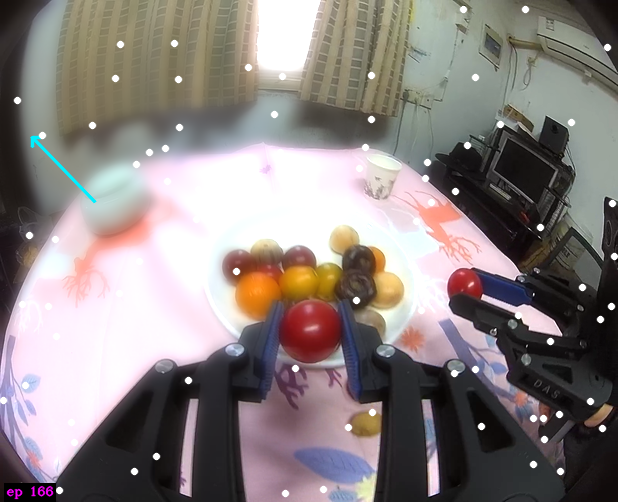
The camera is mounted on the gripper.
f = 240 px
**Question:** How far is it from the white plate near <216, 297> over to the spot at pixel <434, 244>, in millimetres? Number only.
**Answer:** 344

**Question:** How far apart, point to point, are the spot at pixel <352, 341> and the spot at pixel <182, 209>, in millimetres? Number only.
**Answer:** 354

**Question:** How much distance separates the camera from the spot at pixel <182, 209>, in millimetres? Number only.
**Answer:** 345

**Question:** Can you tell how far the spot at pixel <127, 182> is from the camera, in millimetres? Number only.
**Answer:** 280

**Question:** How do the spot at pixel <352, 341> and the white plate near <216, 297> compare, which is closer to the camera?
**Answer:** spot at pixel <352, 341>

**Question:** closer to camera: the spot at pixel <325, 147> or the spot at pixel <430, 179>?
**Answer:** spot at pixel <325, 147>

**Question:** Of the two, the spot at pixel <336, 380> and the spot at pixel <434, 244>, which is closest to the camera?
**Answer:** spot at pixel <336, 380>

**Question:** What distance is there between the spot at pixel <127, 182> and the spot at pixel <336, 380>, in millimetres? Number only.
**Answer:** 390

